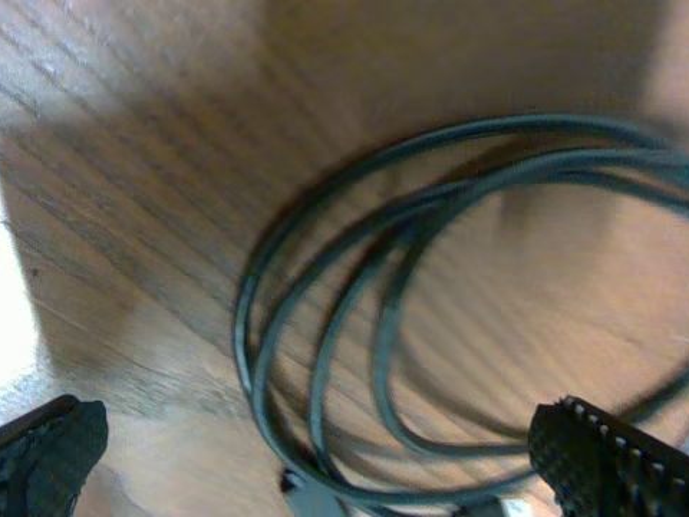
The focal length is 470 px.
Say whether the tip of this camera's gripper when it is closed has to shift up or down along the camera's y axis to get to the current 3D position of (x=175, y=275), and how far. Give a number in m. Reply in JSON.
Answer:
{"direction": "up", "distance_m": 0.030}

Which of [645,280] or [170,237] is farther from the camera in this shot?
[645,280]

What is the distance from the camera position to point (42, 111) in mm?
87

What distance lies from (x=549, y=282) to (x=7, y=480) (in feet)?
0.46

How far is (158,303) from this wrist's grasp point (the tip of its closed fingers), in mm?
48

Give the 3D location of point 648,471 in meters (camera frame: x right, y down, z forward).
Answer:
(0.045, 0.032, 0.071)

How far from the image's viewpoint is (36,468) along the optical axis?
0.250ft

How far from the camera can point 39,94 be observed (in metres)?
0.09

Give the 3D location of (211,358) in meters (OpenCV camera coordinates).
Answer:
(-0.035, 0.026, 0.121)

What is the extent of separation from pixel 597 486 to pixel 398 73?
0.296 ft

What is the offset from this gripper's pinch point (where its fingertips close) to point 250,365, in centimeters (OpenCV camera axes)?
(-2.0, -0.5, 3.0)

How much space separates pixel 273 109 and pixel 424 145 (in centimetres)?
3.8

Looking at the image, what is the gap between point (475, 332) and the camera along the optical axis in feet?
0.48

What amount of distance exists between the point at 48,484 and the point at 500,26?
132 mm

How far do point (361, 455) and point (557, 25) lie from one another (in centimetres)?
13.5

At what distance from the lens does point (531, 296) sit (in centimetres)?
14.7

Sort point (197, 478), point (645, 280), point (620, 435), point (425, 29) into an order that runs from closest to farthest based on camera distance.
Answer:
1. point (620, 435)
2. point (425, 29)
3. point (197, 478)
4. point (645, 280)

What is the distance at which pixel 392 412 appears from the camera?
14.9 cm

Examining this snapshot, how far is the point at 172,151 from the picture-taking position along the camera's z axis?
0.318ft

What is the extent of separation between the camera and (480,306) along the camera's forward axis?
0.14 m

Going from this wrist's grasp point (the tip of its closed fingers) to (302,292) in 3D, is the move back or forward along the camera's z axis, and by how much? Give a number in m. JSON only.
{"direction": "forward", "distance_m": 0.026}

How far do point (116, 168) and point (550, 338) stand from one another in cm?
13.9

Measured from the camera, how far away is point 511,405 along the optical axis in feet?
0.54

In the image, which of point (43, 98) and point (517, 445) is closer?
point (43, 98)

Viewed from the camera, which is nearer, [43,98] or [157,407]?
[43,98]

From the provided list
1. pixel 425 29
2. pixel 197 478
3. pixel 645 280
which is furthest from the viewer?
pixel 645 280

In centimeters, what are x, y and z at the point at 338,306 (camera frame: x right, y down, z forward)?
(-0.2, 1.3, 12.6)
